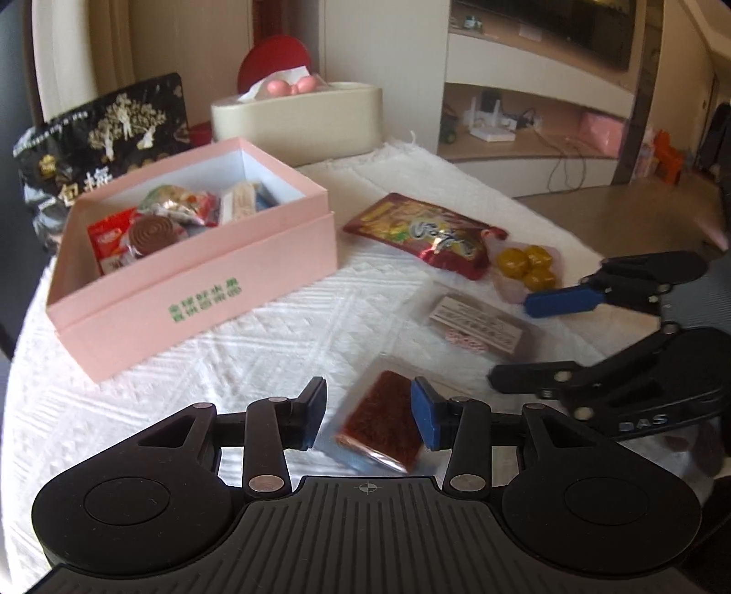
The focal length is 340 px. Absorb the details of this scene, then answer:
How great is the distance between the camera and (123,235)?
0.22 meters

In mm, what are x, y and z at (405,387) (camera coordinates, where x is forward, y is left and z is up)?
(175, -20, -45)

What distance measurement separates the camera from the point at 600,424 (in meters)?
0.11

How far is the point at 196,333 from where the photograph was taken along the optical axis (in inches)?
8.09

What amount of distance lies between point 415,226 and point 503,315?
10.3 cm

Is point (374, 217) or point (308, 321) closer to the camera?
point (308, 321)

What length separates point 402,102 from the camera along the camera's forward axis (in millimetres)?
982

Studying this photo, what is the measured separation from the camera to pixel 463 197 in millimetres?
362

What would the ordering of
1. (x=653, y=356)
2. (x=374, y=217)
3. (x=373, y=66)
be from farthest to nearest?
(x=373, y=66), (x=374, y=217), (x=653, y=356)

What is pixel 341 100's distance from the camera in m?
0.39

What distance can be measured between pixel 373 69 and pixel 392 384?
1.02 metres

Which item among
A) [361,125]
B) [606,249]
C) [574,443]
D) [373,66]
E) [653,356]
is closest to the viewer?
[574,443]

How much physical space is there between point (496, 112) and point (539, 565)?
74.80 inches

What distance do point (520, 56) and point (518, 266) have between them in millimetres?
1344

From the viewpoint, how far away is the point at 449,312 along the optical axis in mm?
226

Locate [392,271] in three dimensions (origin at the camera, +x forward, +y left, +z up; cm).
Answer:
(25.9, -2.0, 2.4)

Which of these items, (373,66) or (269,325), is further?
(373,66)

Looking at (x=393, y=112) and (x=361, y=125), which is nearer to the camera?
(x=361, y=125)

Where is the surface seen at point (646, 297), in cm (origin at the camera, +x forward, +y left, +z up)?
(15.9, -17.3, 0.3)

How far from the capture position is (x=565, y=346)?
20.3cm

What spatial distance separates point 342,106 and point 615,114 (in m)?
2.13

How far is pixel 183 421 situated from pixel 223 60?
0.85m

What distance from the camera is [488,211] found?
339 millimetres
